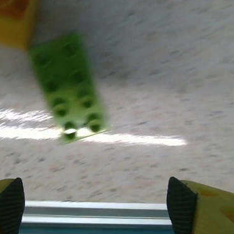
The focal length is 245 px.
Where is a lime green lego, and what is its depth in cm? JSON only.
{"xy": [68, 86], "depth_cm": 14.5}
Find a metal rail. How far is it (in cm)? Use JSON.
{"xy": [93, 216], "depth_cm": 19.1}
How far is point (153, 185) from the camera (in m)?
0.184
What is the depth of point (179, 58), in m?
0.157
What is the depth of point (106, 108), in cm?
16.2
